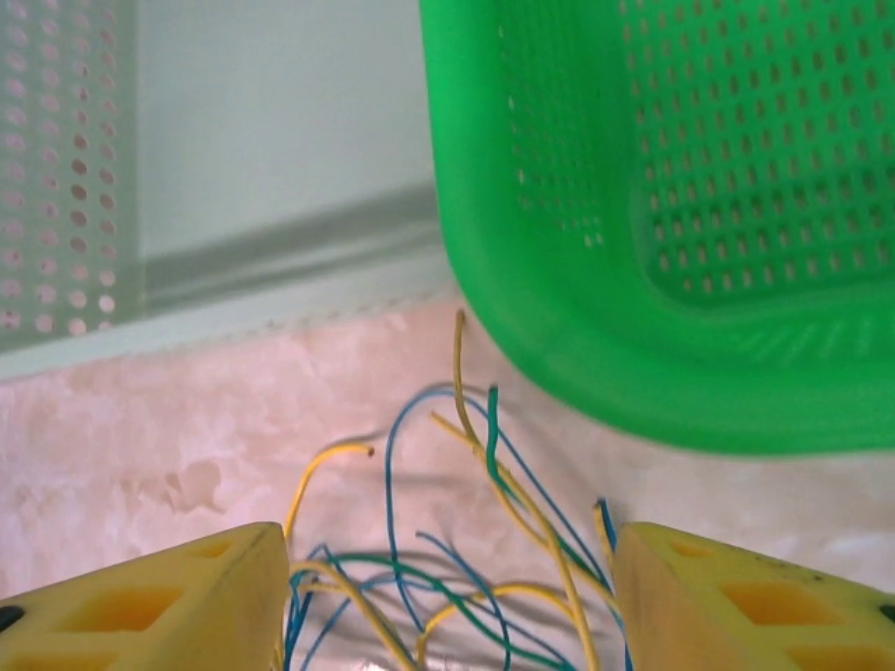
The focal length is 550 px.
Which way, left or right, should the white perforated plastic basket near 216,174 be pushed, as seen from the camera, to bring it to the middle of the picture?

right

If this picture were projected onto a translucent screen, which side would the white perforated plastic basket near 216,174 be on for someone watching from behind it: right or left?

right

Moving the green basket near 666,174 which way, right or left, would make it less off-centre in the picture?

left

